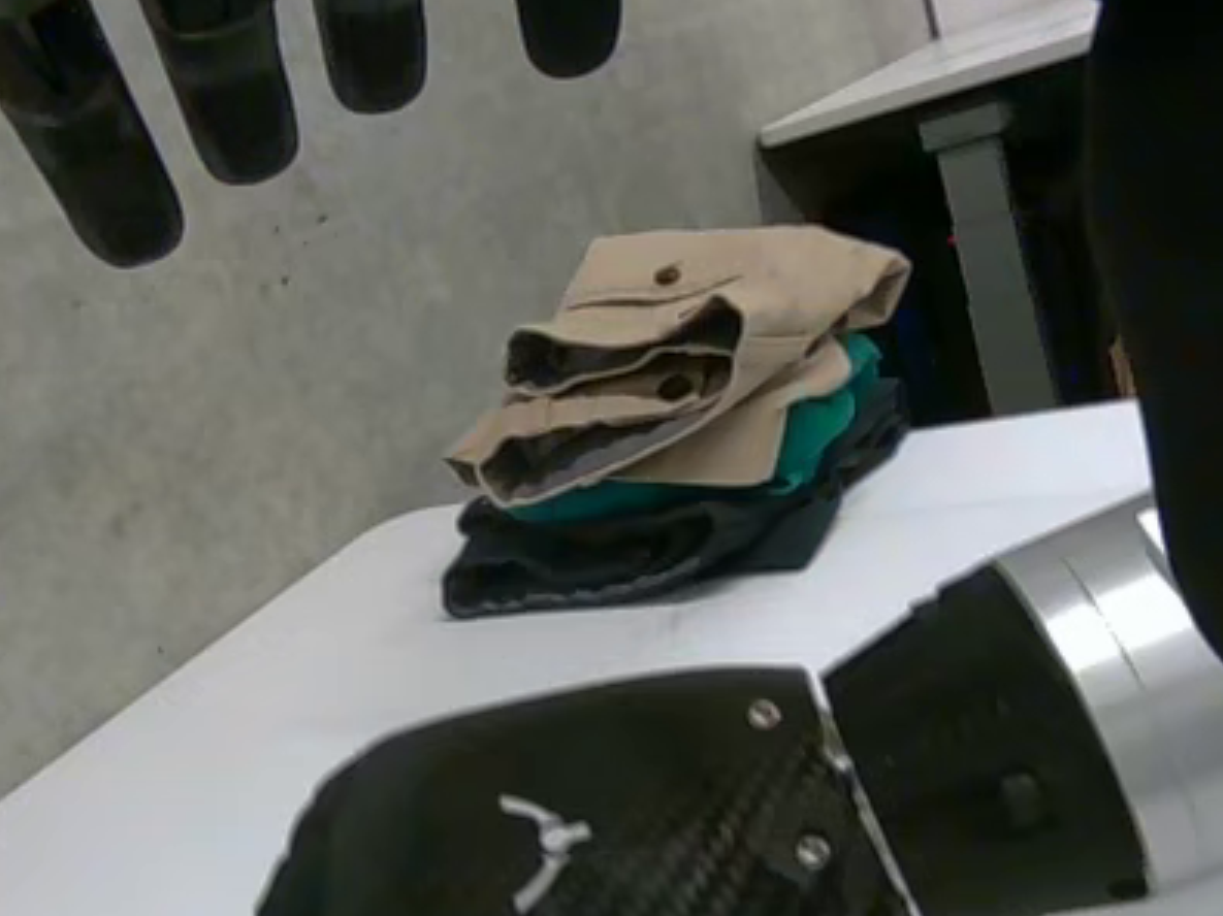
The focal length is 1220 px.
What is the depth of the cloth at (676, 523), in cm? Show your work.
True size ≈ 27.1 cm
Endpoints: (443, 592), (880, 463)
Size in the image = √((880 − 443)² + (592 − 463)²) = 456 px
Distance = focal length × true size ÷ size in the image = 1220 × 27.1 ÷ 456 = 72.5 cm
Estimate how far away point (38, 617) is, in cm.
75.3
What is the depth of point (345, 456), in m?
0.993
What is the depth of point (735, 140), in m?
1.708
